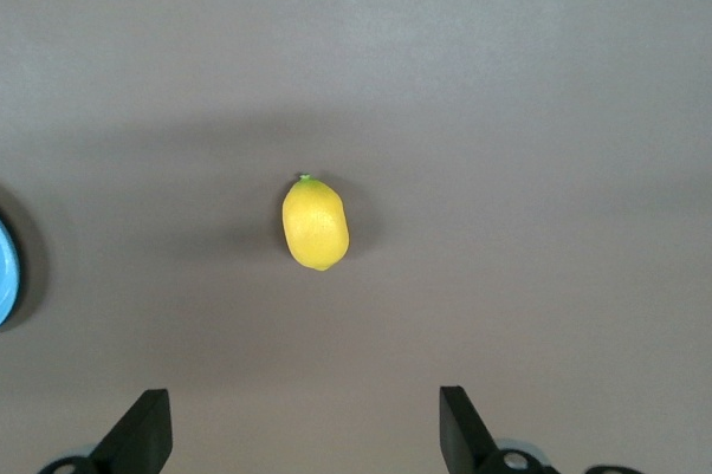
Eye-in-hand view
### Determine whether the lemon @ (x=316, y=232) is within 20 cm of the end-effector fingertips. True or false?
False

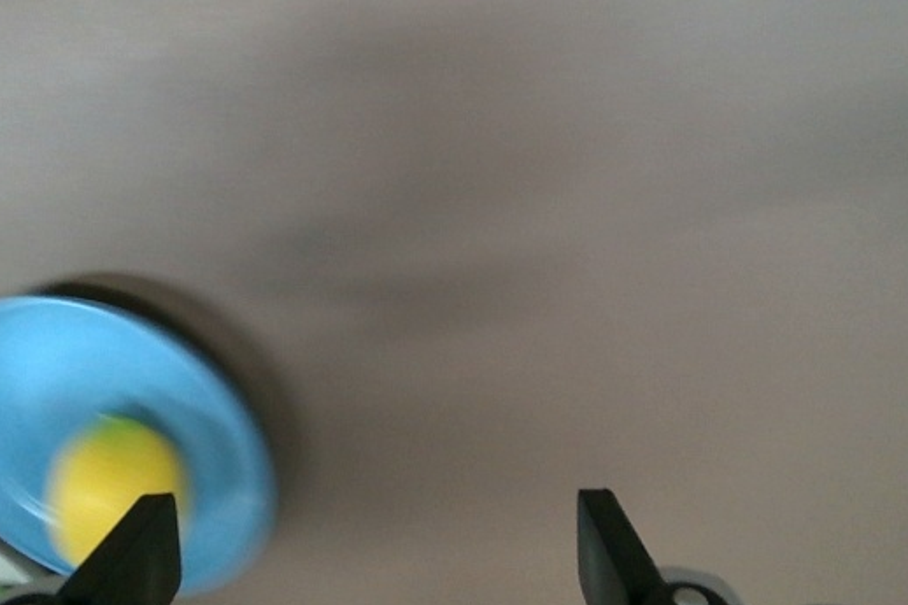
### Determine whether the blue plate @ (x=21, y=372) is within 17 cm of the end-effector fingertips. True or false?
False

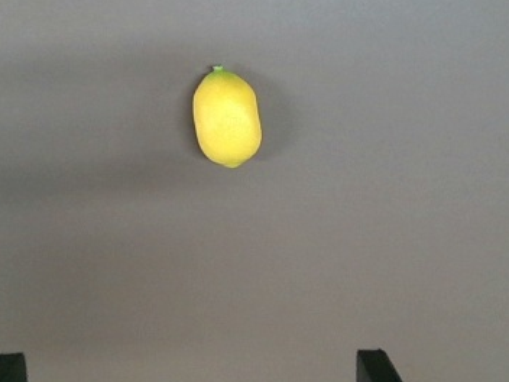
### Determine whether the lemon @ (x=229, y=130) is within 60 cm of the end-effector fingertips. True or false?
True

